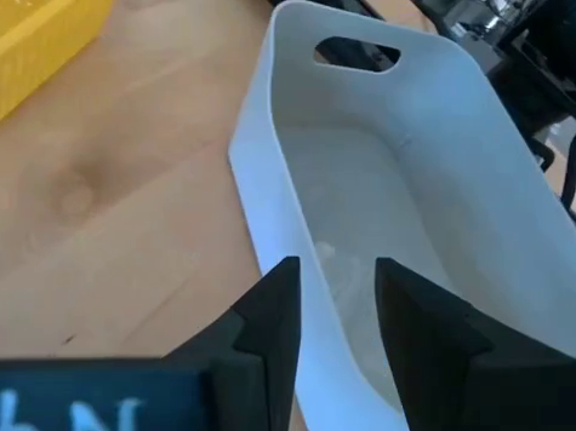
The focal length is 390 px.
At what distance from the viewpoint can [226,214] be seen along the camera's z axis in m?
0.209

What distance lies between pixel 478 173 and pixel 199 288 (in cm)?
18.2

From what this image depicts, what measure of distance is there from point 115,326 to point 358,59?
25.1 cm

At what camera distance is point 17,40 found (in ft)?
0.480

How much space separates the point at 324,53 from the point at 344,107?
0.068 metres

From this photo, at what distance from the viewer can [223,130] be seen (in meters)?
0.235

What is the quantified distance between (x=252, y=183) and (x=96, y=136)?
0.082m

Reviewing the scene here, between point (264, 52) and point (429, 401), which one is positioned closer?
point (429, 401)

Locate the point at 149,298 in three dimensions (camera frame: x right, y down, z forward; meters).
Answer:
(-0.060, 0.036, 0.172)

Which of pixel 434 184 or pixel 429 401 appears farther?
pixel 434 184

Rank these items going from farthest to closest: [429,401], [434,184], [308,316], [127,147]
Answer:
1. [434,184]
2. [127,147]
3. [308,316]
4. [429,401]

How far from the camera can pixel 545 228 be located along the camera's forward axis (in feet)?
0.700

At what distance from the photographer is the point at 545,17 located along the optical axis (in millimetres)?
229

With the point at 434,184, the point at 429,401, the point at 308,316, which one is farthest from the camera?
the point at 434,184

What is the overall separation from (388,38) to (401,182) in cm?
9.9

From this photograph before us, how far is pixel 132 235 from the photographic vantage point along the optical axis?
0.182 metres

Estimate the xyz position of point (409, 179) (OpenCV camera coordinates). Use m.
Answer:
(0.088, -0.026, 0.281)

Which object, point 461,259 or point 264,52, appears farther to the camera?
point 461,259

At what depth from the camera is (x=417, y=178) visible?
0.279 m

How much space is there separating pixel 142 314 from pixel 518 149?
0.217m

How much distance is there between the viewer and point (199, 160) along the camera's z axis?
21.7 centimetres

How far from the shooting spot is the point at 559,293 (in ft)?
0.678

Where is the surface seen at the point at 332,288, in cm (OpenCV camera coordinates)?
(2.5, 4.0, 21.3)
